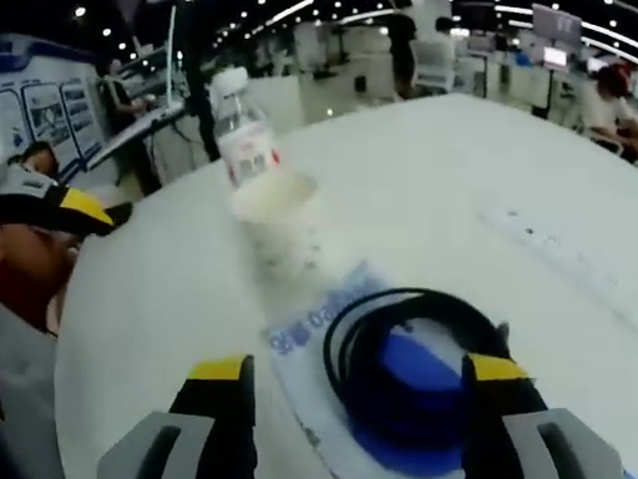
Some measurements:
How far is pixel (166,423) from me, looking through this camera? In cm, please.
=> 5.7 centimetres.
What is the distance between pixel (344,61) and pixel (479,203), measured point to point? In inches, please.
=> Approximately 195.5 inches.
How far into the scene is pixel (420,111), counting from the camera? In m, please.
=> Roughly 0.571 metres.
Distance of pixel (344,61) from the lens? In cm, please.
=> Estimated at 404.5 centimetres.
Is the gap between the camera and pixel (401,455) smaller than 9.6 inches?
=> Yep
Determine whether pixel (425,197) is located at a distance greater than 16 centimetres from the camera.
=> Yep
